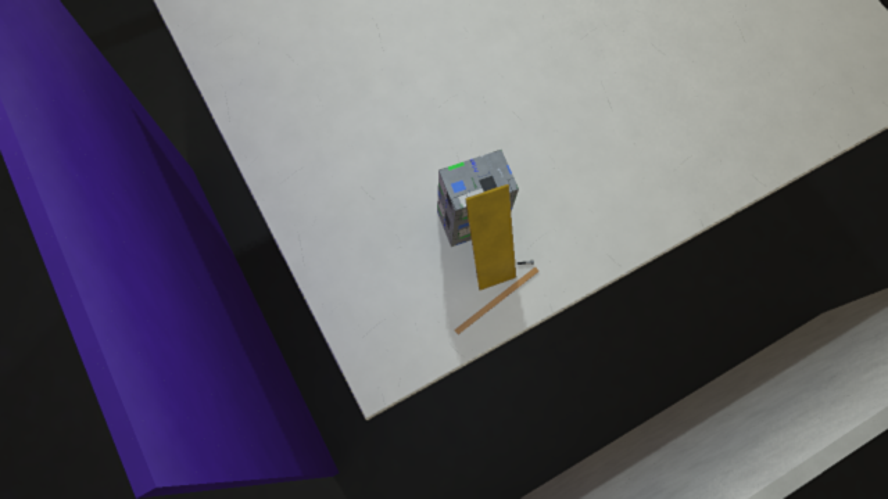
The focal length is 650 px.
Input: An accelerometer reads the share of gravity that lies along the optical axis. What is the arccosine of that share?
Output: 18 degrees
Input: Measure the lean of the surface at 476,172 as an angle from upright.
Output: 90 degrees
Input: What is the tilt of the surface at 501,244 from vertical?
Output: 27 degrees
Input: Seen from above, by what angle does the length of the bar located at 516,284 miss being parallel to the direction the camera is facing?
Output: 47 degrees
